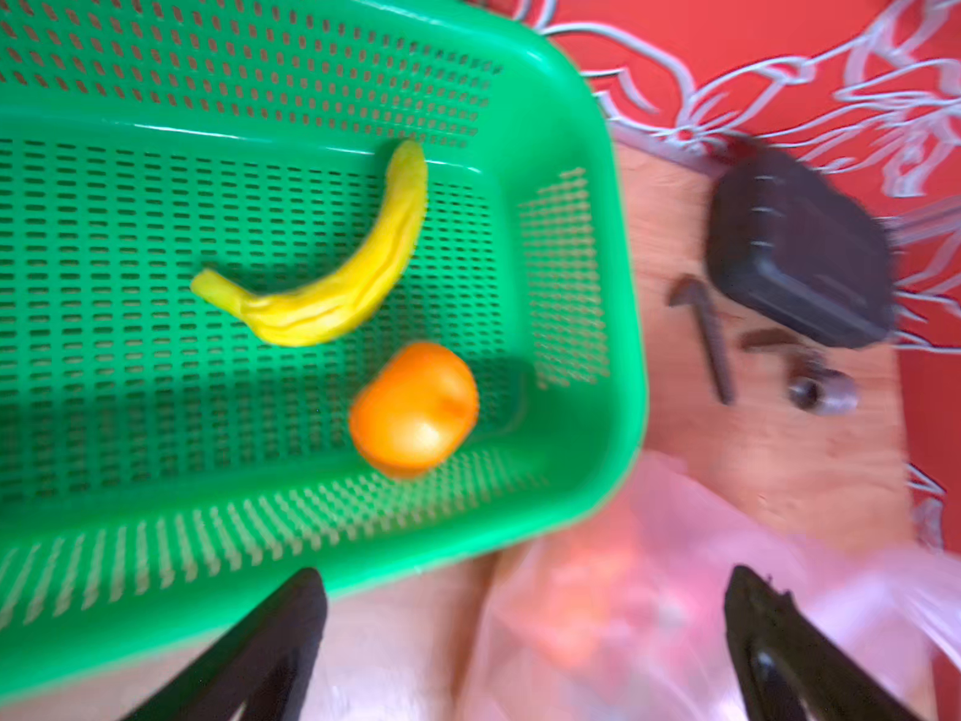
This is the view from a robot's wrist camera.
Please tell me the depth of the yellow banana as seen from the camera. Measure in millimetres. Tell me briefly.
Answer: 222 millimeters from the camera.
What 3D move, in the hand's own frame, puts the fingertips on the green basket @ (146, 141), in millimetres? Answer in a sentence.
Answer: I'd say 205 millimeters to the left, 84 millimeters up and 195 millimeters forward.
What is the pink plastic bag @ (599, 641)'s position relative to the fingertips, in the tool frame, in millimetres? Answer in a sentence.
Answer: That's 44 millimeters to the right, 139 millimeters down and 70 millimeters forward.
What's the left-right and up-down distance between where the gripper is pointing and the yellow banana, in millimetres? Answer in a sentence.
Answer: Jog 116 millimeters to the left and 5 millimeters up.
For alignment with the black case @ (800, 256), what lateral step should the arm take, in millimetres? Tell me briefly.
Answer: Close to 270 millimeters to the right.
